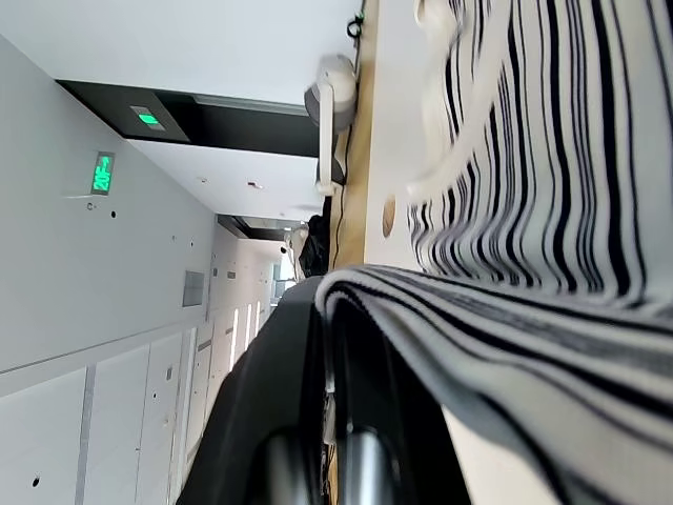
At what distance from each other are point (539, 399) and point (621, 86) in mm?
92

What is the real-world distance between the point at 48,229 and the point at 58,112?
0.775 meters

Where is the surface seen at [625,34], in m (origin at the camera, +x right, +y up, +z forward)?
(0.083, 0.068, 0.089)

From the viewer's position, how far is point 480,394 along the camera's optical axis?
8.0cm

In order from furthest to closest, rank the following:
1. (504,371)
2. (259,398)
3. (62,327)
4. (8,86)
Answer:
(62,327)
(8,86)
(504,371)
(259,398)

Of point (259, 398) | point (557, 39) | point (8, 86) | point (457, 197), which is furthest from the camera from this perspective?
point (8, 86)

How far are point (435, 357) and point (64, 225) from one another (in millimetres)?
2805

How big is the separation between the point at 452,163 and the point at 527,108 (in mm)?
52

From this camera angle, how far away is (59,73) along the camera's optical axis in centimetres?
193.8

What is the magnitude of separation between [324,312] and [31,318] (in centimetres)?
263.0

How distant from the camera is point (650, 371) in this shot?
0.071 metres

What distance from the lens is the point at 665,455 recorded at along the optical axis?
7.0 centimetres

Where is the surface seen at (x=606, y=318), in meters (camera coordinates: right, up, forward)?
(0.069, -0.012, 0.081)

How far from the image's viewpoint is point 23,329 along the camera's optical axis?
1.869 m

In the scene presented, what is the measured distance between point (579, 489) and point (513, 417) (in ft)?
0.061

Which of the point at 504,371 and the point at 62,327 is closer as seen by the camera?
the point at 504,371

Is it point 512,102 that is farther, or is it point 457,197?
point 457,197

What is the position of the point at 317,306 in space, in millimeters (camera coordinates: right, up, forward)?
(-5, -9, 77)

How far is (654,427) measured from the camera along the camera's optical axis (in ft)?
0.223

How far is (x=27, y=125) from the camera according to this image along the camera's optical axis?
1.832 m

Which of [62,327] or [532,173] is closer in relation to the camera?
[532,173]

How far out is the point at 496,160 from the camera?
141mm

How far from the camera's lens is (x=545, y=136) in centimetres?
11.6
